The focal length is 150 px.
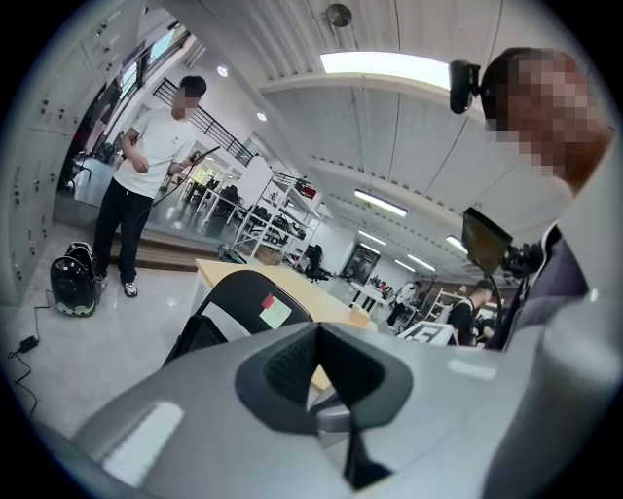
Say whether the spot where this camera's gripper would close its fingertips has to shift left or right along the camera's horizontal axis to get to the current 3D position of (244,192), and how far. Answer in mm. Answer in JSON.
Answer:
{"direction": "left", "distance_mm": 3370}

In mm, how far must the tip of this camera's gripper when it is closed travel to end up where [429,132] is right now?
2155

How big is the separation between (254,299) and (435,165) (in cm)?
250.5

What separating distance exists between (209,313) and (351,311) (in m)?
0.972

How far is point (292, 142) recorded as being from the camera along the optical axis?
2577 mm

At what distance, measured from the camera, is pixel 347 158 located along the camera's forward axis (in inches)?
100.86

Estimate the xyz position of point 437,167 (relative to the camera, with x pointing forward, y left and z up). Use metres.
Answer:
(1.517, -1.680, 1.123)

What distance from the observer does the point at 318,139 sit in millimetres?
2407

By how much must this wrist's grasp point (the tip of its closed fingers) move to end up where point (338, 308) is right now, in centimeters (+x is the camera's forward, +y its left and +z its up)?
(103.6, -18.1, -43.4)

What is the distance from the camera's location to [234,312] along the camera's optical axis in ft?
1.472

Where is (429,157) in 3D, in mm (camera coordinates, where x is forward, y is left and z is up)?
(1468, -1518, 1213)

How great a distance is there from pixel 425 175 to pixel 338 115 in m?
1.585

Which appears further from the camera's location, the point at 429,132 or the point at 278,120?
the point at 278,120

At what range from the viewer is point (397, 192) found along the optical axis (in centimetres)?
246.9

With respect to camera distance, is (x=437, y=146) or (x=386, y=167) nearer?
(x=437, y=146)

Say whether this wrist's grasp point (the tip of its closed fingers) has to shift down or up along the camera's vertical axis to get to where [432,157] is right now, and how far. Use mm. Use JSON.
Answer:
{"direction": "up", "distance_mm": 1254}

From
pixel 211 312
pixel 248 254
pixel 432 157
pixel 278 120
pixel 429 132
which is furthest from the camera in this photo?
pixel 248 254

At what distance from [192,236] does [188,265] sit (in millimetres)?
713

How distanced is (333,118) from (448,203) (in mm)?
2339

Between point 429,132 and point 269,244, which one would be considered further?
point 269,244

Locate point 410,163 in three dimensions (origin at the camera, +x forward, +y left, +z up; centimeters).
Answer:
(179.5, -142.4, 128.4)

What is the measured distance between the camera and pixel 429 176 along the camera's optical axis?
177.3 centimetres

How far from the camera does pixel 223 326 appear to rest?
436 millimetres

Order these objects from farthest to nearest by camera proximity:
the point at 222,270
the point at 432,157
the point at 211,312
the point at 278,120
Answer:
the point at 278,120 > the point at 432,157 > the point at 222,270 > the point at 211,312

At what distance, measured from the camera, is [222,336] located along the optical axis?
39.8cm

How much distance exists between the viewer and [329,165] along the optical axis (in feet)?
9.859

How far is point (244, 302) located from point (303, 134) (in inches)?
123.07
